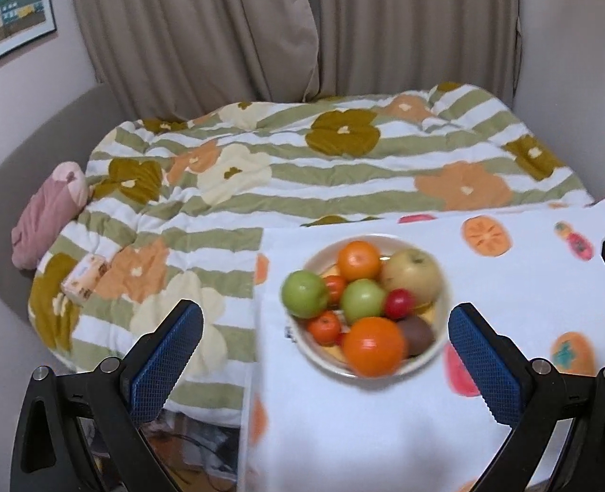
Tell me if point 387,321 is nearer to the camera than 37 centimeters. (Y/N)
Y.
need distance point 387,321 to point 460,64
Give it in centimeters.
About 142.7 centimeters apart.
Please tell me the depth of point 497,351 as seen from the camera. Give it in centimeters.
Around 7.2 centimeters.
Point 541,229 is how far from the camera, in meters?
About 0.369 meters from the camera.
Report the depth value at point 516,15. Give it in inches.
The depth is 29.3 inches.
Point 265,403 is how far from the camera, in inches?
It's 11.5 inches away.
